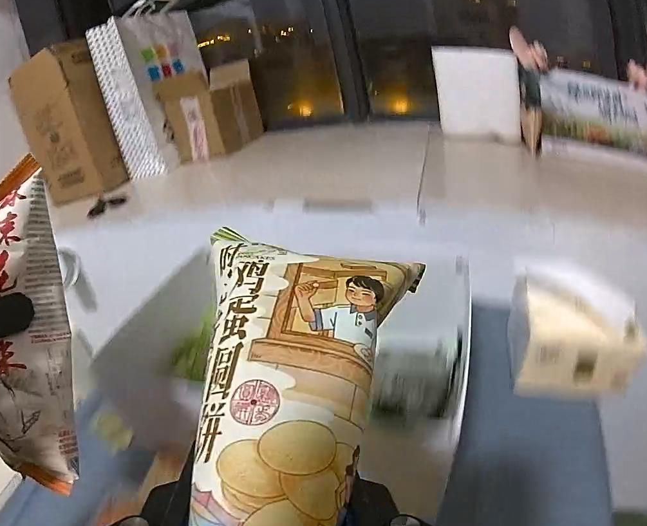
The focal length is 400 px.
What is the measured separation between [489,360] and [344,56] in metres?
0.78

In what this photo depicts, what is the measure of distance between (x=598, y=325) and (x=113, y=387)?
0.42m

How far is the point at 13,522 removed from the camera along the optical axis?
0.24m

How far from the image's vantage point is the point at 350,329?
9.8cm

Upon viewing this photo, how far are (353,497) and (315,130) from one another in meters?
0.92

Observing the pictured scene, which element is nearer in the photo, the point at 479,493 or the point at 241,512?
the point at 241,512

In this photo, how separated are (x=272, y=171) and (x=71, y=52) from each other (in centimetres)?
55.5

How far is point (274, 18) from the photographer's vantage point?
0.87m

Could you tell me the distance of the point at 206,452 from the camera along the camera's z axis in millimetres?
77

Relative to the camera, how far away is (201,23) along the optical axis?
0.90 meters

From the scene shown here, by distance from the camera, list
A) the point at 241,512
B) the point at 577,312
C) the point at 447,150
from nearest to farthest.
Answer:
the point at 241,512 → the point at 577,312 → the point at 447,150

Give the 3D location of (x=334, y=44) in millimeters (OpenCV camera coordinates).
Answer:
(45, -533, 857)

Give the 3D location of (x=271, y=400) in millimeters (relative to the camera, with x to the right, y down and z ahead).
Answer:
(-11, 30, 84)

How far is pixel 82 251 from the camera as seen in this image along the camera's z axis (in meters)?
0.65

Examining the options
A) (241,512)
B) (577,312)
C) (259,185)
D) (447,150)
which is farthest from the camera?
(447,150)

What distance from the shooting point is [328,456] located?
79 mm

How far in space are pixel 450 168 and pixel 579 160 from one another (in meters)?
0.27

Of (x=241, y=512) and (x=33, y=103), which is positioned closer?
(x=241, y=512)

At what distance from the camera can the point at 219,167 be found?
2.448 ft

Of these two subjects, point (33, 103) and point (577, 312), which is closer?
point (577, 312)

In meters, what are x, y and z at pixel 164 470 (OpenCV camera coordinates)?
(-0.136, 0.176, 0.287)

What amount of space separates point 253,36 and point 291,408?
1049mm

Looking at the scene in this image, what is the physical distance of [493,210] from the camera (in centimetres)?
41.8
